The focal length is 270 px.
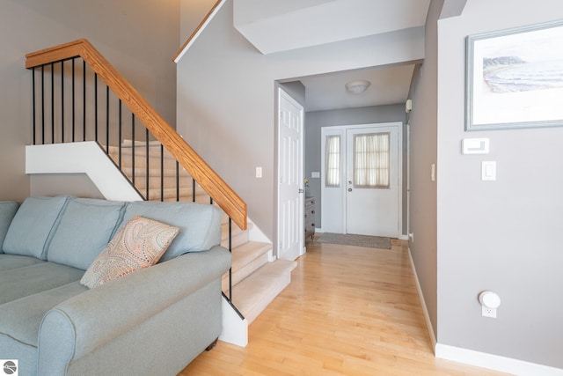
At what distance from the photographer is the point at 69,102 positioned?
2.84 m

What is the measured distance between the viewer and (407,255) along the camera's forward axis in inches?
151

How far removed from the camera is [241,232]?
9.50ft

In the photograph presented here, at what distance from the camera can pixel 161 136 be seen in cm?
186

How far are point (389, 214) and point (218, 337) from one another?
4.03 m

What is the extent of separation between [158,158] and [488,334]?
10.7 feet

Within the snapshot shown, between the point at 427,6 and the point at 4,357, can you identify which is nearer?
the point at 4,357

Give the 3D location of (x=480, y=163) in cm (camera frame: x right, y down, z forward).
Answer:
(117, -14, 158)

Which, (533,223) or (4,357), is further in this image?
(533,223)

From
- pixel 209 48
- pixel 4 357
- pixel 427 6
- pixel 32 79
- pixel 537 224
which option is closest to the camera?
pixel 4 357

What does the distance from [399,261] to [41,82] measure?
4464 millimetres

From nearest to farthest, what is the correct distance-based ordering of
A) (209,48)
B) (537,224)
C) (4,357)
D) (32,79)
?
(4,357) → (537,224) → (32,79) → (209,48)

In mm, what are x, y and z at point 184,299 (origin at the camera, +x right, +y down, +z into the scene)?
(-503, 579, 1397)

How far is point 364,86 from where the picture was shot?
3.77 metres

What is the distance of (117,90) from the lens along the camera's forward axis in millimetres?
2027

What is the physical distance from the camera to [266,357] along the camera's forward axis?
164 centimetres

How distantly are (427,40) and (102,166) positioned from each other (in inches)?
111

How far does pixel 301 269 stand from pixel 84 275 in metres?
2.25

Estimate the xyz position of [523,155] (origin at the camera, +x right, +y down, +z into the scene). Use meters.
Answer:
(1.34, -0.18, 1.49)

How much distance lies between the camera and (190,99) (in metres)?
3.35

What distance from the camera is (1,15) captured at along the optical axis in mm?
2328

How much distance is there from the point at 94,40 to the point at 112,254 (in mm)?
2915
